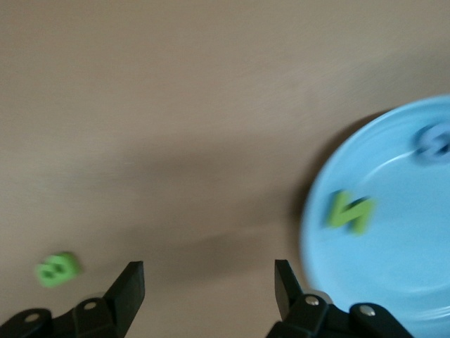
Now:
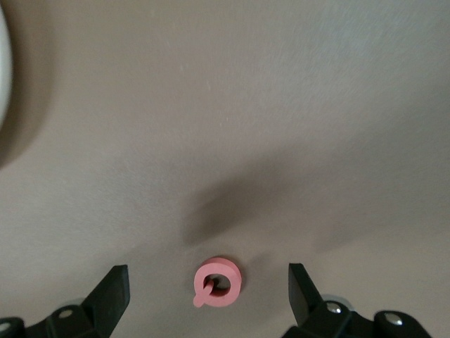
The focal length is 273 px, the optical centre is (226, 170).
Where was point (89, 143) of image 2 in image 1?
out of view
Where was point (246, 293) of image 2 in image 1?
out of view
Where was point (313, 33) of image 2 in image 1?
[110, 198]
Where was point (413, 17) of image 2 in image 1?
[173, 208]
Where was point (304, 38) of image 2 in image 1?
[104, 199]
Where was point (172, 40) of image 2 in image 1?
[17, 172]
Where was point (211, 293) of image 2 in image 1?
out of view
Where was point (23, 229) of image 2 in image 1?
out of view
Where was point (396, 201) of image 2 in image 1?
[145, 318]
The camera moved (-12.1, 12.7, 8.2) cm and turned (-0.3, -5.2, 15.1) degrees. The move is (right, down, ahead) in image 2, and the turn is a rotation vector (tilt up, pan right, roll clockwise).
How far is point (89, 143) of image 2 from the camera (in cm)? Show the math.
Same point in image 1: out of view, so can't triangulate
Depth by eye: about 18.6 cm
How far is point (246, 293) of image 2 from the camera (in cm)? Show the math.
Same point in image 1: out of view, so can't triangulate
Depth by eye: about 18.9 cm
